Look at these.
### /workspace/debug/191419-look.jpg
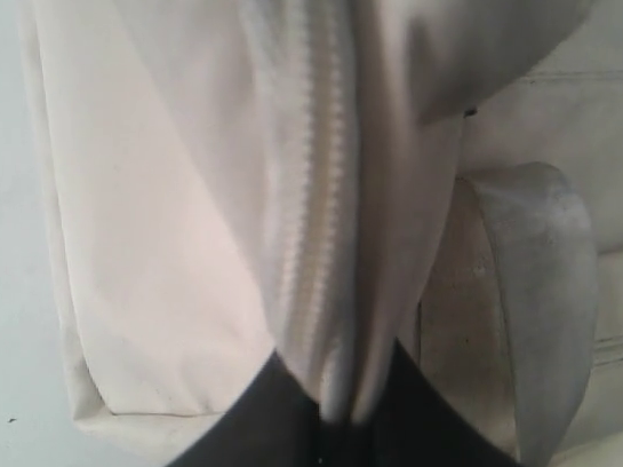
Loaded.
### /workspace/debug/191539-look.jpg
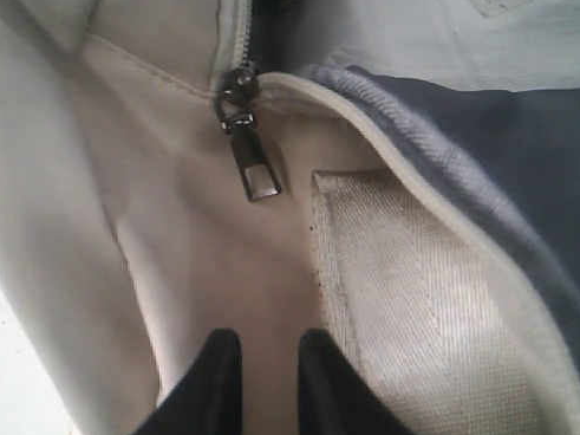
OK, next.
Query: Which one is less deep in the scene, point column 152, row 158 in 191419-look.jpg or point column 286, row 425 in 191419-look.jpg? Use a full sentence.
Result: Looking at point column 152, row 158 in 191419-look.jpg and point column 286, row 425 in 191419-look.jpg, what sits nearer the lens is point column 286, row 425 in 191419-look.jpg.
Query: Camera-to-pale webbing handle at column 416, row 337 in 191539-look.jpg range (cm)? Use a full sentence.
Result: The distance from the camera to the pale webbing handle at column 416, row 337 in 191539-look.jpg is 13.1 cm.
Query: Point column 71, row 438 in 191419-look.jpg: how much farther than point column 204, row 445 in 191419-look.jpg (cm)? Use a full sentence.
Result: The front-to-back separation from point column 204, row 445 in 191419-look.jpg back to point column 71, row 438 in 191419-look.jpg is 16.5 cm.
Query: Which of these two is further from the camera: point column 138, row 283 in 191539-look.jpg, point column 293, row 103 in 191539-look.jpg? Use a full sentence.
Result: Ranking point column 138, row 283 in 191539-look.jpg and point column 293, row 103 in 191539-look.jpg by depth, the farther comes out as point column 293, row 103 in 191539-look.jpg.
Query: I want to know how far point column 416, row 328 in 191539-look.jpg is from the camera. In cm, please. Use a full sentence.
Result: The camera is separated from point column 416, row 328 in 191539-look.jpg by 13.2 cm.
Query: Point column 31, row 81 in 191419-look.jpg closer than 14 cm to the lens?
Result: no
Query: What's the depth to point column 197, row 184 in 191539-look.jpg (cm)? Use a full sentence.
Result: From the lens, point column 197, row 184 in 191539-look.jpg is about 14.8 cm away.
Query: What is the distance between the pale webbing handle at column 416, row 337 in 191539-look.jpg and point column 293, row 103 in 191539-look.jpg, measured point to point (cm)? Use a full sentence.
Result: The pale webbing handle at column 416, row 337 in 191539-look.jpg and point column 293, row 103 in 191539-look.jpg sit about 6.7 cm from each other.
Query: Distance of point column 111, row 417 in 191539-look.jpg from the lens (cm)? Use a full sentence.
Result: Point column 111, row 417 in 191539-look.jpg lies at roughly 12.0 cm from the camera.
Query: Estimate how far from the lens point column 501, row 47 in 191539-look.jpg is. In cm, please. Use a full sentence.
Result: Relative to the camera, point column 501, row 47 in 191539-look.jpg sits at a depth of 26.9 cm.
